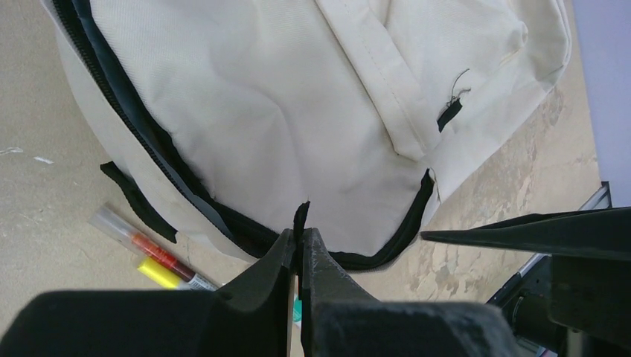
point <373, 78> or point <476, 234> in front: Point <476, 234>
measured depth of point <424, 174>: 28 cm
far object point <80, 219> vs point <484, 14>: Point <484, 14>
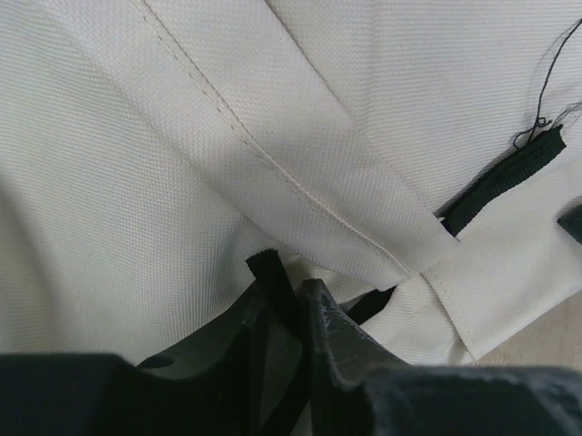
point <136, 313> or point <57, 361> in front: Point <57, 361>
measured depth of point <5, 107>: 11 cm
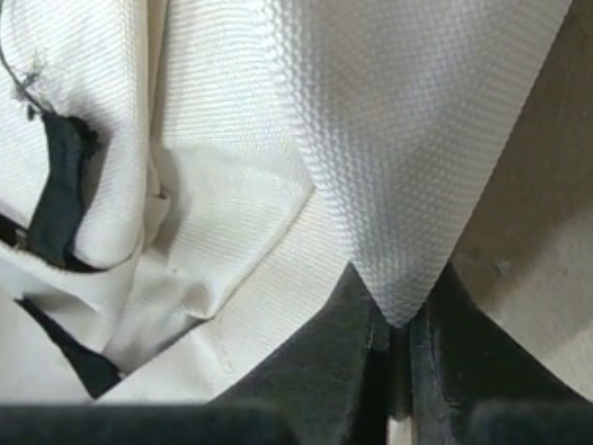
point <131, 12> or point <287, 321> in front: Point <131, 12>
measured depth of point <98, 75>: 16 cm
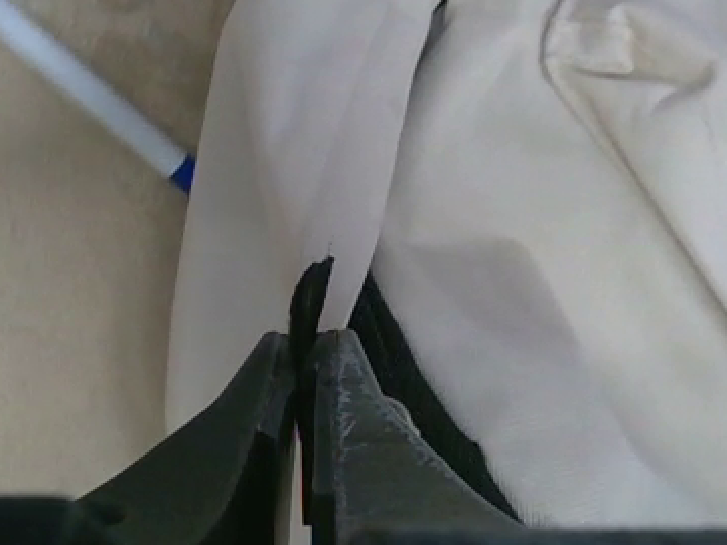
measured depth of point <91, 298>: 25 cm
